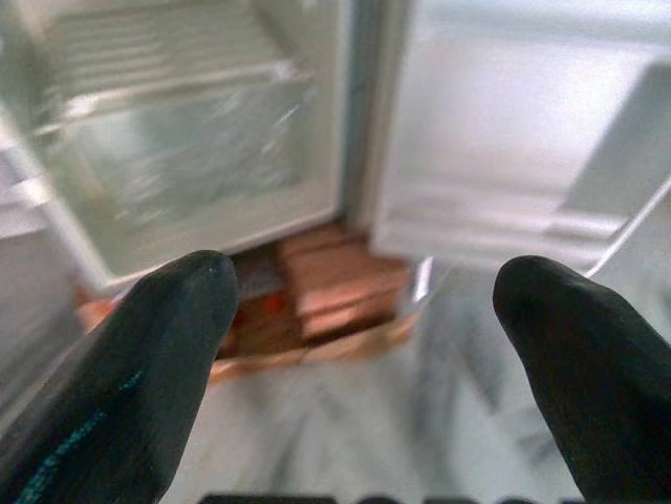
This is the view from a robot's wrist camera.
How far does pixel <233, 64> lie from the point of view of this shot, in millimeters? 582mm
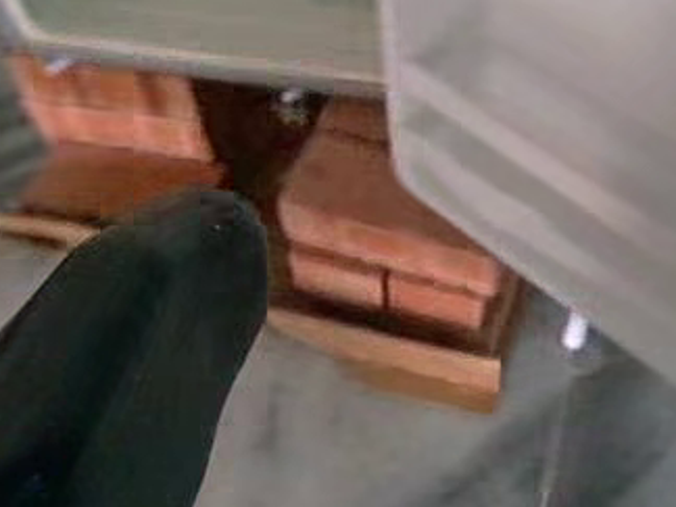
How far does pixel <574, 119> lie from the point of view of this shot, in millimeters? 523mm
